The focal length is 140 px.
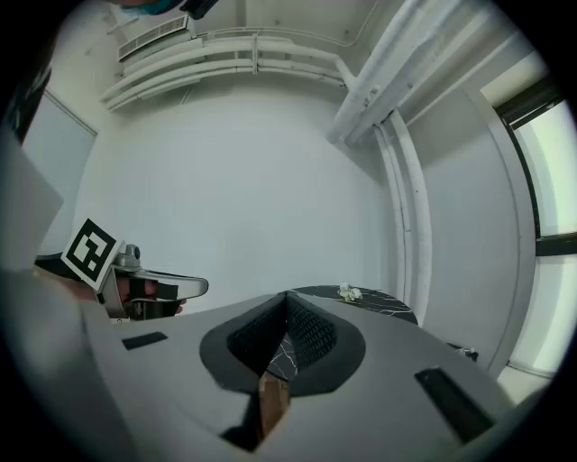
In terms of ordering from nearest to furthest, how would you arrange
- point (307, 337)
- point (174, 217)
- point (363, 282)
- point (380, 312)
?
point (307, 337) → point (380, 312) → point (174, 217) → point (363, 282)

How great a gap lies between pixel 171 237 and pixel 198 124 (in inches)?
39.56

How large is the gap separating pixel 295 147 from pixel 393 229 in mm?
1083

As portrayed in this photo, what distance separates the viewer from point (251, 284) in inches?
35.09

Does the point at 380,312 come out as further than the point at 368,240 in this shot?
No

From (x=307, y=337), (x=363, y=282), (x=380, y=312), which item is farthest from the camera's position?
(x=363, y=282)

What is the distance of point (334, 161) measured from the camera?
1.080 m

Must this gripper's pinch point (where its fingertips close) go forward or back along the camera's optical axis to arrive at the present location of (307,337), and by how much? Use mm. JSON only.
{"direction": "back", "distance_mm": 32}

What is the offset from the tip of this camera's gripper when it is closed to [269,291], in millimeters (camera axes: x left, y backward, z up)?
(134, -801, -389)

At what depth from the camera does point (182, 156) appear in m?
0.877

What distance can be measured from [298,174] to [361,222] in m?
0.653

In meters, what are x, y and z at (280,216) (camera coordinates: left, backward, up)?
(0.058, -0.964, 0.094)

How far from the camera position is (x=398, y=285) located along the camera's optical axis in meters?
0.766

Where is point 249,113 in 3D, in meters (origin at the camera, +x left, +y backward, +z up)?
(0.361, -0.991, 1.055)

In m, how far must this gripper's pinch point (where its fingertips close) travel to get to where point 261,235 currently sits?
0.843

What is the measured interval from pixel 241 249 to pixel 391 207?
1.273 meters

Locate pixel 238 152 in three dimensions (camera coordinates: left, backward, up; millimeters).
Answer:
(396, -950, 598)

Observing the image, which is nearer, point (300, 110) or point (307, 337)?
point (307, 337)

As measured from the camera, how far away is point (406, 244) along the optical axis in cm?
73.7

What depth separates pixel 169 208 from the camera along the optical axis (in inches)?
33.44

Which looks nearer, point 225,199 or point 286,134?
point 225,199

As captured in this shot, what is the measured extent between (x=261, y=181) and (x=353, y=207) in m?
0.774

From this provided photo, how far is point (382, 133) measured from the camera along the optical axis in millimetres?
804

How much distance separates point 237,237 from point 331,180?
0.856 meters

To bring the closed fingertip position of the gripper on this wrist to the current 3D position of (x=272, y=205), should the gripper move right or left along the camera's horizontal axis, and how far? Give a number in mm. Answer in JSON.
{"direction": "left", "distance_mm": 110}

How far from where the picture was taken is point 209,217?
0.889 meters

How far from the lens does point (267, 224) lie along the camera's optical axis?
94.3cm
